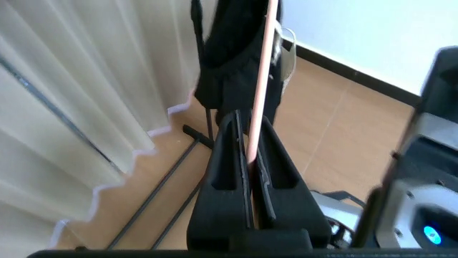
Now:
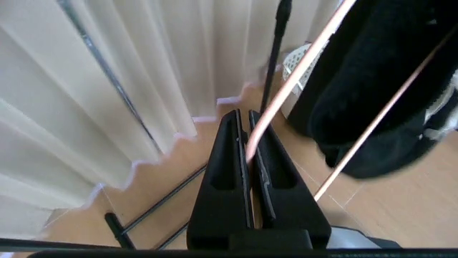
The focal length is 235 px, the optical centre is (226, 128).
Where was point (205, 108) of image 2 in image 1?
[158, 120]
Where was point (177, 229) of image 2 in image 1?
[154, 241]
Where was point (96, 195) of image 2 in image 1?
[60, 233]
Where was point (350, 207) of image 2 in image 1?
[307, 173]
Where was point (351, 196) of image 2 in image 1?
[305, 166]
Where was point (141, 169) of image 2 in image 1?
[104, 194]
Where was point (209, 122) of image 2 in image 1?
[165, 132]
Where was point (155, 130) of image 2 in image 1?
[110, 150]
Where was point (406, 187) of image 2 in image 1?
[347, 146]
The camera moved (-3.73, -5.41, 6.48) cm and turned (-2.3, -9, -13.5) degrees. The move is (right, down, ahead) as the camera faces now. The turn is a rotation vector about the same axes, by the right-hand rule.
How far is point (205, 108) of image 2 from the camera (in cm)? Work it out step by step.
Match in image 1: (158, 120)
Lens distortion: small
Corrected for the turn = (158, 120) rotated by (2.3, 9, 13.5) degrees = (201, 100)
Parallax in y = 100 - 108 = -8 px, too small to triangulate
Depth ≈ 119.2 cm
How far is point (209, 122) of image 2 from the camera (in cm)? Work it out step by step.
Match in image 1: (165, 132)
Lens distortion: small
Corrected for the turn = (165, 132) rotated by (2.3, 9, 13.5) degrees = (205, 113)
Parallax in y = 113 - 122 = -9 px, too small to triangulate
Depth ≈ 134.1 cm
